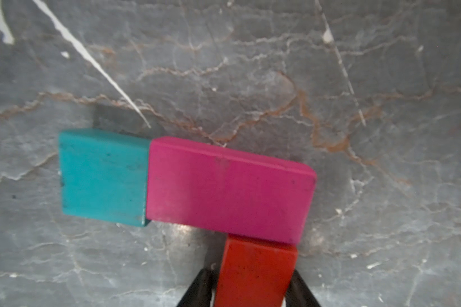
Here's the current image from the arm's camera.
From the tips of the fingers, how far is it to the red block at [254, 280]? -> 0.019 m.
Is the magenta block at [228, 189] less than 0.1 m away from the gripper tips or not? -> Yes.
